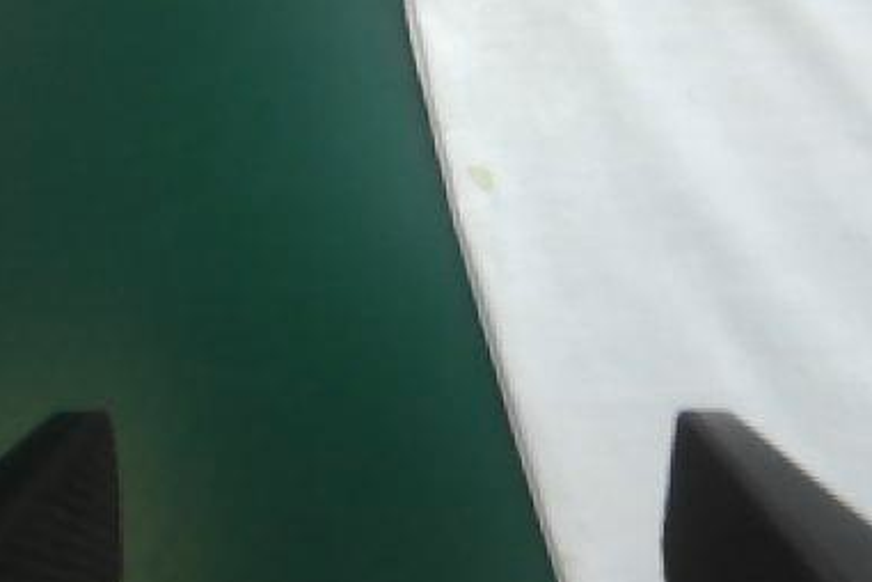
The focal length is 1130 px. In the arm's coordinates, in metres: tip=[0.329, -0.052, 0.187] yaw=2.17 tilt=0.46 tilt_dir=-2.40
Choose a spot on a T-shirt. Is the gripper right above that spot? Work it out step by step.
T-shirt: at (811, 90)
Where the gripper would land: (437, 396)
Offset right in the picture: about 0.076 m
Offset up in the picture: about 0.058 m
Picture right, in the arm's axes = (cos(yaw), sin(yaw)) = (cos(2.17), sin(2.17)) = (-0.564, 0.826)
Picture up, in the arm's axes = (-sin(yaw), cos(yaw)) = (-0.826, -0.564)
Move = offset right * picture right + offset up * picture up = 0.076 * (-0.564, 0.826) + 0.058 * (-0.826, -0.564) = (-0.091, 0.030) m
Target = tip + move = (0.329, -0.052) + (-0.091, 0.030) = (0.238, -0.022) m
Distance to move = sqrt((-0.091)^2 + 0.030^2) = 0.096 m
Lined up (within 0.02 m)? 0.096 >= 0.02, so no
